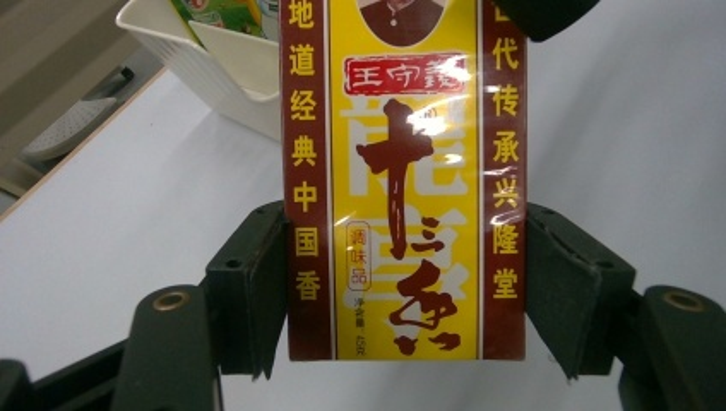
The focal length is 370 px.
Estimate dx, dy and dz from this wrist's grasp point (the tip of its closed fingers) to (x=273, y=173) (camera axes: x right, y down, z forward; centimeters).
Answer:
(-7.1, -2.9, 13.8)

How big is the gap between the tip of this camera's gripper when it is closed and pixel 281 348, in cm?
10.6

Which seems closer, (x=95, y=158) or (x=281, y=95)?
(x=281, y=95)

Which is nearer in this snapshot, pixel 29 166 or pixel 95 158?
pixel 95 158

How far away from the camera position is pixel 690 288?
14.1 centimetres

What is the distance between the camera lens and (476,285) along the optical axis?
0.269 ft

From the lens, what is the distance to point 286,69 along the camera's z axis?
0.263 feet

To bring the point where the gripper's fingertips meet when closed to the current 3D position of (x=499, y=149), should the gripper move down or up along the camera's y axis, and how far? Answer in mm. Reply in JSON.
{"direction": "up", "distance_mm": 19}

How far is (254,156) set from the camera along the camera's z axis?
26.8 cm

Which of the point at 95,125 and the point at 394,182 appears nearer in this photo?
the point at 394,182

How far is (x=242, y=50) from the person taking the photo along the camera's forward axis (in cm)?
25.3

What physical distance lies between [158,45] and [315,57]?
0.627ft

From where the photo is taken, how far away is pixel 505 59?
0.256 ft

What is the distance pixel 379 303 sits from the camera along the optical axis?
0.083m

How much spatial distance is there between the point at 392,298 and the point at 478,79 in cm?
5.1

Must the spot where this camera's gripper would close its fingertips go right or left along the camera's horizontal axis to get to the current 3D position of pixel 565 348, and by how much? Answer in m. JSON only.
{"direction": "right", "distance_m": 0.028}

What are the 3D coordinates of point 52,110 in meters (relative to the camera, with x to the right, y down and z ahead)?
(-0.945, -0.289, 1.118)

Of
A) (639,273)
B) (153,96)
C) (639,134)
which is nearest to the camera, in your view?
(639,273)

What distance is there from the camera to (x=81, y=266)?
268 millimetres

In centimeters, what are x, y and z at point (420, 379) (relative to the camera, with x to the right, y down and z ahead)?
(2.4, 7.3, 15.6)

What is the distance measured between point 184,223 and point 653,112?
284 mm

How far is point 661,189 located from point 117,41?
4.834 feet

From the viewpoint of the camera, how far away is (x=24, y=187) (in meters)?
1.158

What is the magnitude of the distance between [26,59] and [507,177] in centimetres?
142.7

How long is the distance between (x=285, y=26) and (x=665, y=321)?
0.086 m

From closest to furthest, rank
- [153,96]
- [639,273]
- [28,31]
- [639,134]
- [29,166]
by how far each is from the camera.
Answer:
[639,273], [639,134], [153,96], [28,31], [29,166]

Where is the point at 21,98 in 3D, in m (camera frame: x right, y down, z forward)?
(-0.980, -0.307, 1.057)
